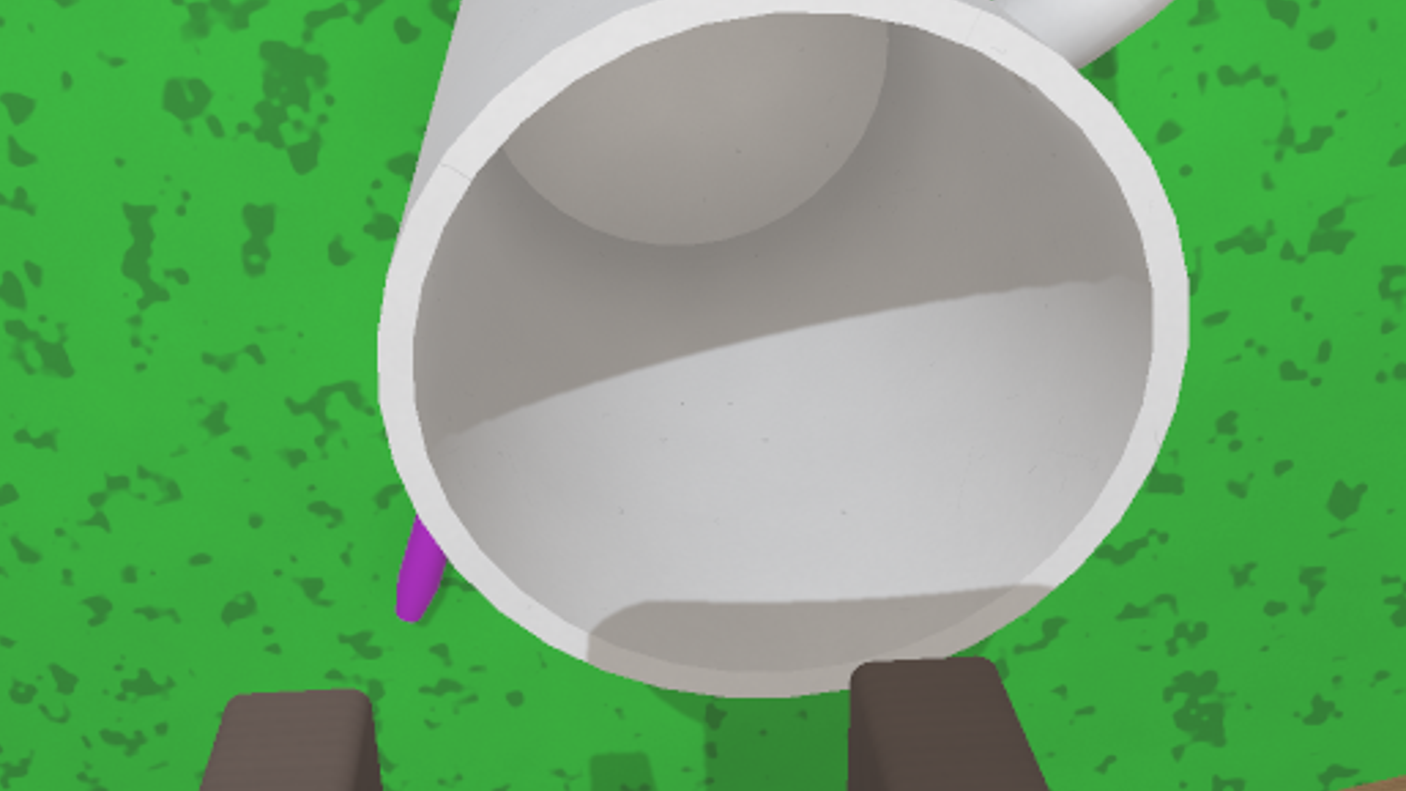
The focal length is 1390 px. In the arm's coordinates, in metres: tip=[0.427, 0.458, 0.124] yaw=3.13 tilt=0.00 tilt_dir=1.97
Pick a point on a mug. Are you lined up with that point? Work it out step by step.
Mug: at (805, 234)
Going straight down, the gripper lands at: (581, 149)
Error right in the image ≈ 0.033 m
Error up in the image ≈ -0.012 m
Image right, in the arm's axes = (cos(yaw), sin(yaw)) = (cos(3.13), sin(3.13)) = (-1.000, 0.012)
Image up, in the arm's axes = (-sin(yaw), cos(yaw)) = (-0.012, -1.000)
Move = error right · image right + error up · image up = 0.033 · (-1.000, 0.012) + (-0.012) · (-0.012, -1.000) = (-0.033, 0.012) m
New position = tip + move = (0.427, 0.458) + (-0.033, 0.012) = (0.394, 0.470) m
Length of the move = √((-0.033)² + 0.012²) = 0.035 m
Lined up (within 0.02 m)? 0.035 ≥ 0.02, so no
